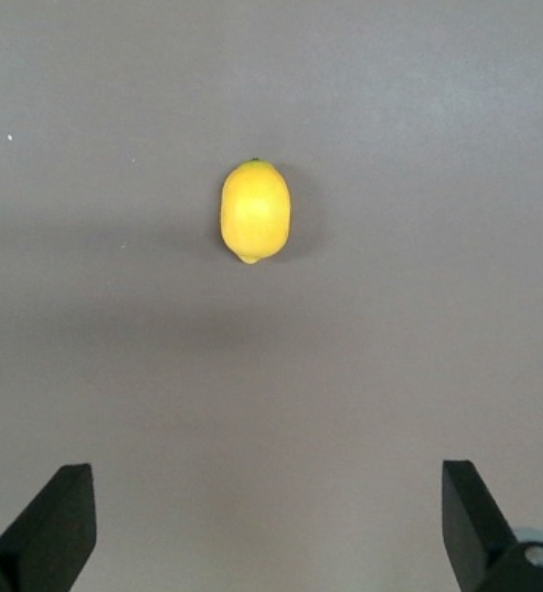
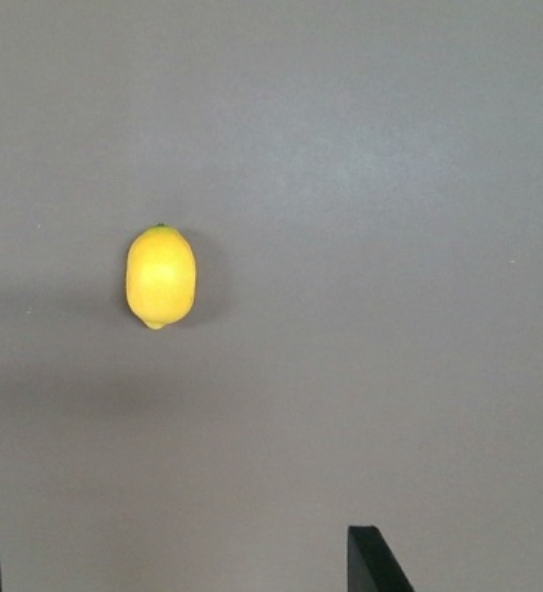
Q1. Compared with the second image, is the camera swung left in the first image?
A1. yes

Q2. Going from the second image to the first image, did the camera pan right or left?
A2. left

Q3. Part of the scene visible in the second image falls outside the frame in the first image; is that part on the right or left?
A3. right

